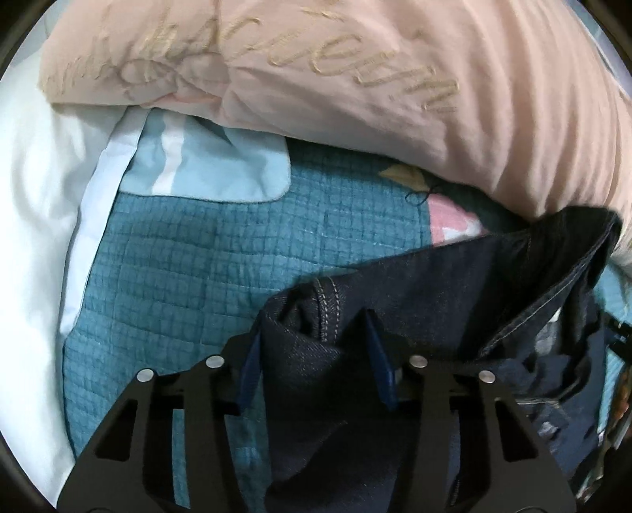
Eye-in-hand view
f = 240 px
Camera-to-point x=305, y=303 range? Answer in cm. Answer: 10.0 cm
Find the distance between point x=173, y=234 and point x=305, y=190. Answer in cm. Answer: 7.7 cm
Estimate the distance between the camera and point x=173, y=234. Answer in cm. Answer: 11.2 cm
What's the depth to point x=266, y=220? Answer in cm. Answer: 12.3 cm
Checking: how far is point x=266, y=220 from point x=480, y=261? Answer in cm. Answer: 12.9 cm
What's the camera depth reading for point x=260, y=226? Answer in cm. Answer: 12.1 cm
Give the 3D distance separating point x=305, y=303 and point x=260, y=226. Answer in cm. Answer: 4.7 cm
Work out how far point x=480, y=261 is from the camera's viewpoint. Answer in cm. Answer: 12.4 cm
